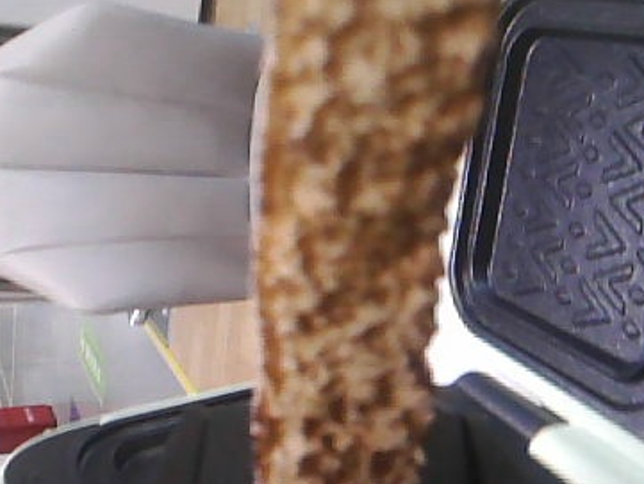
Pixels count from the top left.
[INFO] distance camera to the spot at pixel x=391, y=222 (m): 0.07
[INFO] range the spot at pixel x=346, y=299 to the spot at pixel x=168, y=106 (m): 1.44
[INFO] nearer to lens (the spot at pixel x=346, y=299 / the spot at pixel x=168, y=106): spot at pixel x=346, y=299
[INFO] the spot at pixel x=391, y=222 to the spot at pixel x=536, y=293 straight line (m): 0.28
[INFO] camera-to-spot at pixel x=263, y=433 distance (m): 0.08
